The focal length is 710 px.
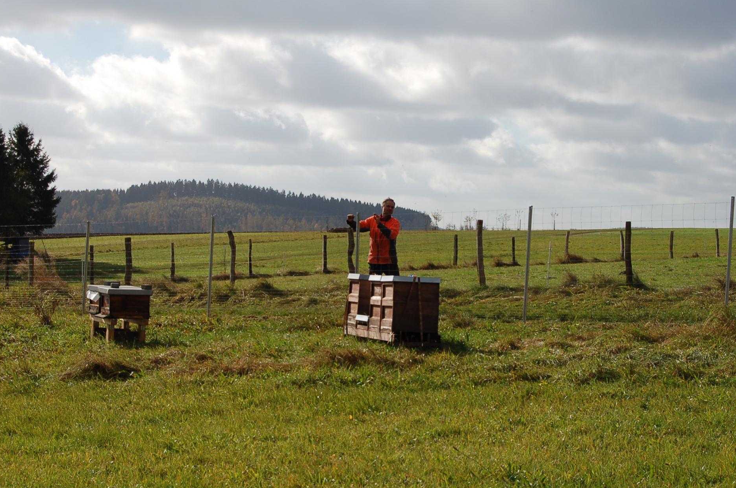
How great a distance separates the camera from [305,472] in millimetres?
5797

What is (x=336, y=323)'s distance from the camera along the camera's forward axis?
47.0 ft

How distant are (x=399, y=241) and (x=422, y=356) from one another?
143 feet

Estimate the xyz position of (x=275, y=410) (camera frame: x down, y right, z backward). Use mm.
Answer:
(1840, -1022, -7844)

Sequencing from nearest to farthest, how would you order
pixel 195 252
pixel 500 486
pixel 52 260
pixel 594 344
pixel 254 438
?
pixel 500 486 → pixel 254 438 → pixel 594 344 → pixel 52 260 → pixel 195 252

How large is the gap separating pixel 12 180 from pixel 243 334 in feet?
137

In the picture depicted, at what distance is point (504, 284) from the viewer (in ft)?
73.4

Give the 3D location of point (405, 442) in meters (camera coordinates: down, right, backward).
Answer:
(1.85, 0.35, -6.63)

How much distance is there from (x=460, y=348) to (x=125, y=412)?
17.2ft

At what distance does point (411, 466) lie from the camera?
589 centimetres

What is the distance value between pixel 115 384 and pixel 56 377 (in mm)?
1087

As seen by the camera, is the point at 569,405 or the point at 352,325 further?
the point at 352,325

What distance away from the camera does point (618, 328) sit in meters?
12.9

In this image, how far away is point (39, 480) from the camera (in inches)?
226

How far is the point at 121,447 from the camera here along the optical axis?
6.66m

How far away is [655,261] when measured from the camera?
34938 millimetres

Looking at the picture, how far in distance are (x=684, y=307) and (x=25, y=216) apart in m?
46.3

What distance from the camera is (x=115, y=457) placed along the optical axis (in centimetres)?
634

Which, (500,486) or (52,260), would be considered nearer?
(500,486)

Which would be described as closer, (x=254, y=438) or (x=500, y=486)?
(x=500, y=486)

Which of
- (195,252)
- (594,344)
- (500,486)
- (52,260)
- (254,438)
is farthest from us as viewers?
(195,252)

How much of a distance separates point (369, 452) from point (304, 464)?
23.7 inches

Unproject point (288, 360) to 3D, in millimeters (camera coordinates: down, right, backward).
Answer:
(1682, -1142, -10242)
